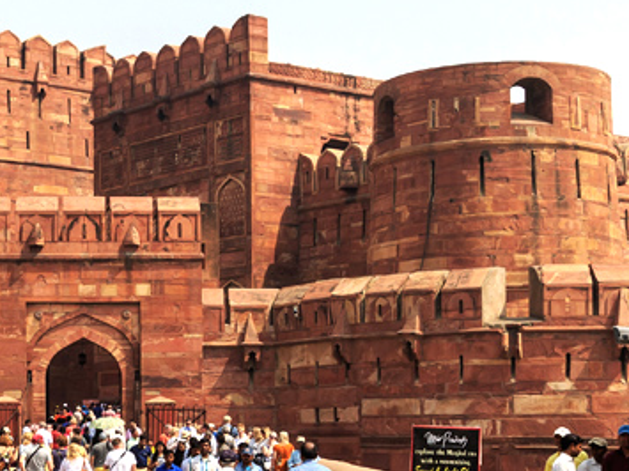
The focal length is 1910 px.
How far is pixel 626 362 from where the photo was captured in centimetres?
2394

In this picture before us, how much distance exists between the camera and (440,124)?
2766 centimetres

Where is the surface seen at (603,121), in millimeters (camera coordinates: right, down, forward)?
(4115, -1648, 28398)

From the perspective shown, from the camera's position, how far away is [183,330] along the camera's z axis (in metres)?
25.1

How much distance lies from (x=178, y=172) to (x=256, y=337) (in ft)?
26.7

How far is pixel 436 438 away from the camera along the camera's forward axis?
11722 millimetres

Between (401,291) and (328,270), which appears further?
(328,270)

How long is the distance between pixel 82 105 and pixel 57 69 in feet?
3.19

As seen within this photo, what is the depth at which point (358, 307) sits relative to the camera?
2495cm

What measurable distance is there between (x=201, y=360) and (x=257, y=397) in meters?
0.93

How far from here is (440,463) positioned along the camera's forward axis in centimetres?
1173

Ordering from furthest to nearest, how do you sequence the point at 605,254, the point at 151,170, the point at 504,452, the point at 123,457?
the point at 151,170 → the point at 605,254 → the point at 504,452 → the point at 123,457

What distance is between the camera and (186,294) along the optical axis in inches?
990

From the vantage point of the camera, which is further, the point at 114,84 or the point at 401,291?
the point at 114,84

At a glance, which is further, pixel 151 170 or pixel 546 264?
pixel 151 170

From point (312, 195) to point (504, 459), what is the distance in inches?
342

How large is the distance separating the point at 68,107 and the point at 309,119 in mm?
7071

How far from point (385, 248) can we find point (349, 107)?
229 inches

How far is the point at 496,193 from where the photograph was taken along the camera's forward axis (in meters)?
27.3

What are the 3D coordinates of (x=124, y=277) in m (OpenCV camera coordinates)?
(-2.48, 0.55, 25.14)

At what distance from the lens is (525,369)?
24.0m

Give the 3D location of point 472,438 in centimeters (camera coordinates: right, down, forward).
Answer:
(93, 122, 1170)

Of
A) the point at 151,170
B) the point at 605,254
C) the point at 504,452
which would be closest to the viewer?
the point at 504,452
